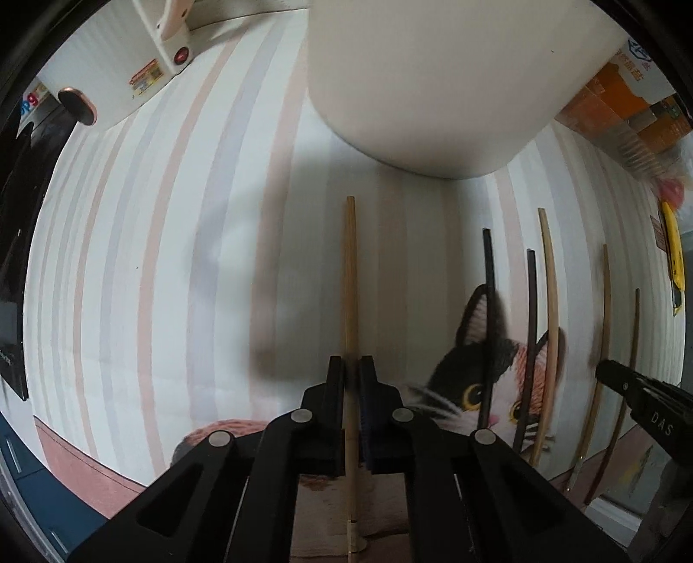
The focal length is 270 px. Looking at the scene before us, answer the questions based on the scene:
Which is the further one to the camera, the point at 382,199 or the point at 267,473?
the point at 382,199

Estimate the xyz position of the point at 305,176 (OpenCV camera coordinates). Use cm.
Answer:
(-2.5, -6.6, 13.6)

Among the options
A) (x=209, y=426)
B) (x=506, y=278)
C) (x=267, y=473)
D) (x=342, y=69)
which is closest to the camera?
(x=267, y=473)

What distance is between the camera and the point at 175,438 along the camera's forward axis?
11.5 cm

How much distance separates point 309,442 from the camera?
0.07 metres

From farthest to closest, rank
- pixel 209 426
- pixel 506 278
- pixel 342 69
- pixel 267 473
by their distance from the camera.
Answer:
pixel 506 278 > pixel 209 426 > pixel 342 69 > pixel 267 473

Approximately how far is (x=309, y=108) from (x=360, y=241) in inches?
3.95

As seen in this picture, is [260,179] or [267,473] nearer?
[267,473]

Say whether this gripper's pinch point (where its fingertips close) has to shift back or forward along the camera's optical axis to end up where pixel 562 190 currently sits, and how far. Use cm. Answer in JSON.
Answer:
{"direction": "forward", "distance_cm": 2.1}

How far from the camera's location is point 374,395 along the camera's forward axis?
0.286 ft

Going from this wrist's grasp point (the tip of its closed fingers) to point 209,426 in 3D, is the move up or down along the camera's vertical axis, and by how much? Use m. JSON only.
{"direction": "down", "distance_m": 0.038}

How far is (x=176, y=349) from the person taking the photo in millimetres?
121

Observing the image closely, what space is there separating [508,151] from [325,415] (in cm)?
15.5

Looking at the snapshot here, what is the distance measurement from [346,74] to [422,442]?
0.452 feet

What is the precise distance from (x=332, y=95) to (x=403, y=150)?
0.05 meters

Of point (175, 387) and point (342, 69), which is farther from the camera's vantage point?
point (175, 387)

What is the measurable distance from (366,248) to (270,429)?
0.10 m

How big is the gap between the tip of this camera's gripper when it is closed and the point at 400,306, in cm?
3.9

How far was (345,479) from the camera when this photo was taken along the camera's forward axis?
0.12m

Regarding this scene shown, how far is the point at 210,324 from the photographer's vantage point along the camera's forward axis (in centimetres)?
12.4

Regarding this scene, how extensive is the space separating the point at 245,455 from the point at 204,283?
95 millimetres

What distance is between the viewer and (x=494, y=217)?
0.466 ft

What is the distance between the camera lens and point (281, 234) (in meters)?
0.13

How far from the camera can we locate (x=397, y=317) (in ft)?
0.43

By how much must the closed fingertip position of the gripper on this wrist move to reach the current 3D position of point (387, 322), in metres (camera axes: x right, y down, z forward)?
(0.019, -0.021, 0.000)

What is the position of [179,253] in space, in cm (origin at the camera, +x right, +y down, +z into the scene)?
(-9.6, -2.3, 12.7)

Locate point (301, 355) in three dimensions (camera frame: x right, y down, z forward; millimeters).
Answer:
(-24, 30, 126)
